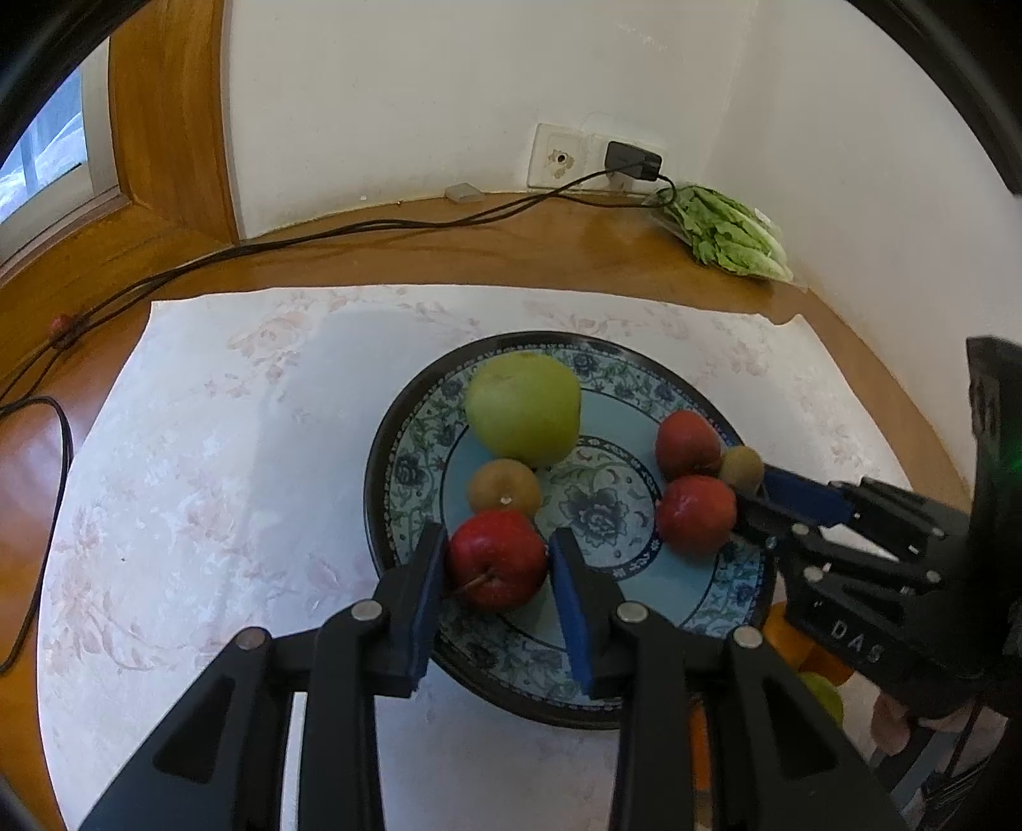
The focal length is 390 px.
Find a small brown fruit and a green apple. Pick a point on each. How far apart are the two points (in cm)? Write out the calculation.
Small brown fruit: at (502, 486), depth ≈ 12.6 cm
Green apple: at (523, 399), depth ≈ 12.9 cm
Gap across the image ≈ 2.9 cm
Depth gap = 12.9 - 12.6 = 0.3 cm
Straight-line distance = √(gap across the image² + depth gap²) = √(2.9² + 0.3²) = 2.9 cm
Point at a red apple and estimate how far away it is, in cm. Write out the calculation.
Location: (498, 543)
Edges: (458, 586), (537, 534)
Apparent size = √((537 - 458)² + (586 - 534)²) = 95 px
Physical size ≈ 2.7 cm
Distance = focal length · physical size / apparent size = 390 · 2.7 / 95 = 11.1 cm
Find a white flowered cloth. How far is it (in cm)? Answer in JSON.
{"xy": [211, 514], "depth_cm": 12.4}
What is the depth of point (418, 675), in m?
0.07
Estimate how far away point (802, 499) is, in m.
0.14
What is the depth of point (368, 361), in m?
0.19
